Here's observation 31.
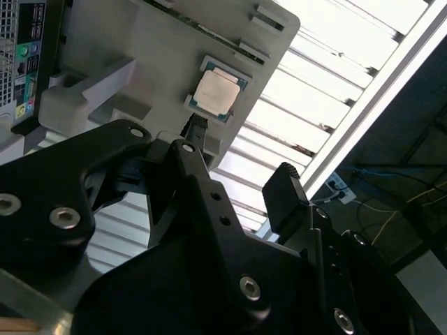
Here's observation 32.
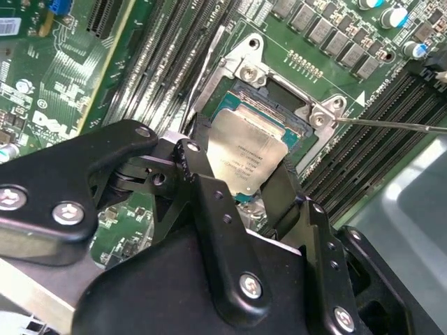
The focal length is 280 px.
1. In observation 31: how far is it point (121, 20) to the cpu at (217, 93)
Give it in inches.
Approximately 4.9 inches.
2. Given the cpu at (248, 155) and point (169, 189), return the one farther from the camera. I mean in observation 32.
The farther one is the cpu at (248, 155).
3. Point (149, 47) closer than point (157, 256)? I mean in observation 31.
no
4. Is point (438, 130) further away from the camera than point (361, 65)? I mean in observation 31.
yes
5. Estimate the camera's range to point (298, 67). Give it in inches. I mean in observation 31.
Estimated at 12.2 inches.
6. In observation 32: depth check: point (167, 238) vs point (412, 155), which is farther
Point (412, 155) is the farther one.
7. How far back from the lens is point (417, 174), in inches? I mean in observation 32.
6.6 inches.
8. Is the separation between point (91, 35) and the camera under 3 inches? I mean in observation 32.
no
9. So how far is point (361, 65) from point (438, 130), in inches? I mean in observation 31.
roughly 45.9 inches
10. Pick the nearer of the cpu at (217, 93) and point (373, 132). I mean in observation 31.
I'd say the cpu at (217, 93).
